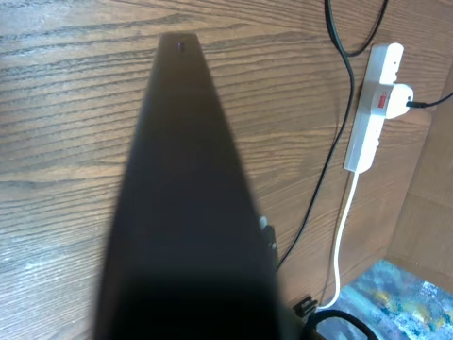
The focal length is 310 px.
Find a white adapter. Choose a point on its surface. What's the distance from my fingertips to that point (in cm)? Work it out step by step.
Where the fingertips would meet: at (178, 279), depth ~ 9.5 cm
White adapter: at (385, 95), depth ~ 44.5 cm
Forward = object depth - fingertip depth = 44.5 - 9.5 = 35.0 cm
Right of the fingertips ~ 29.9 cm
Down from the fingertips ~ -14.3 cm
Distance = sqrt(forward**2 + right**2 + down**2) = sqrt(35.0**2 + 29.9**2 + (-14.3)**2) = 48.2 cm
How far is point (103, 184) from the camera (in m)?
0.269
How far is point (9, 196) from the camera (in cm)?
22.6
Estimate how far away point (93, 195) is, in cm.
26.7
